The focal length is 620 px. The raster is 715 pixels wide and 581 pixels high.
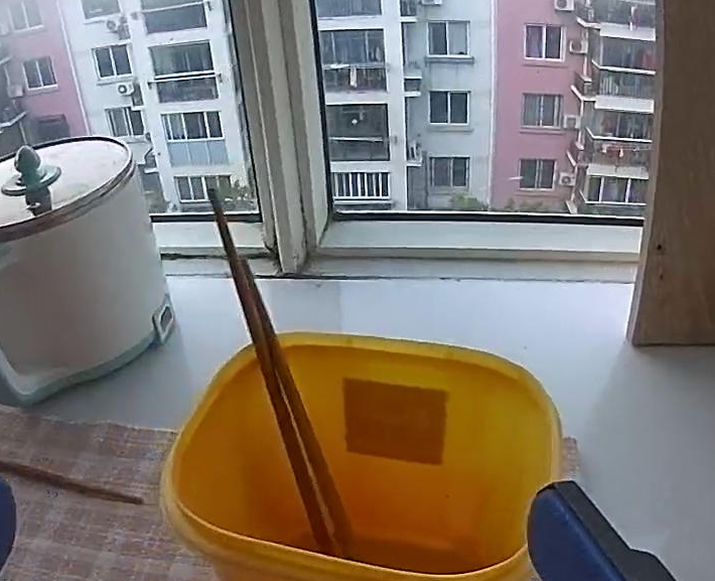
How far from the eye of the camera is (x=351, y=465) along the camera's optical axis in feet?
1.028

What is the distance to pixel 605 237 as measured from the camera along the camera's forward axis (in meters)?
0.572

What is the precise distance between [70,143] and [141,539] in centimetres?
34.5

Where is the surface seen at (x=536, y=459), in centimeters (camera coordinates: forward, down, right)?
(23.6, 6.7, 7.3)

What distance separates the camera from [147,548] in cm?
33.4

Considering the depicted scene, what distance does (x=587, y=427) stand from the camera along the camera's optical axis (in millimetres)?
408

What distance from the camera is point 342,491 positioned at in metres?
0.326

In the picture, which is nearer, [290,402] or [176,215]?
[290,402]

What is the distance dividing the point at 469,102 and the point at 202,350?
319 millimetres

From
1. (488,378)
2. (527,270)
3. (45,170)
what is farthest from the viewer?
(527,270)

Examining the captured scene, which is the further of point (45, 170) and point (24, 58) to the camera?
point (24, 58)

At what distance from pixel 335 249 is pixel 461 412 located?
0.324m

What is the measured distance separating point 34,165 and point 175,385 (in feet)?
0.663

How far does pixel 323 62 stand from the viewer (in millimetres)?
521

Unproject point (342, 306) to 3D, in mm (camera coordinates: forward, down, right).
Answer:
(535, 14, -12)

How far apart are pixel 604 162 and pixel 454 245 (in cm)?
17.0

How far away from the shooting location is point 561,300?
1.737 feet

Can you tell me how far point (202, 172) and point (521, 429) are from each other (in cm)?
44.8

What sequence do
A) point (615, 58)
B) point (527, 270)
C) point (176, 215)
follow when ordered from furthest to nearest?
point (176, 215), point (527, 270), point (615, 58)

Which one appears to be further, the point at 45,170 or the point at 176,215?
the point at 176,215

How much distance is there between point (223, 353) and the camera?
0.487 metres

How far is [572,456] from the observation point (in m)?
0.376

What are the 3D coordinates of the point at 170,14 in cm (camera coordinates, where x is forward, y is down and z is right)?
(50.4, -25.2, -16.2)
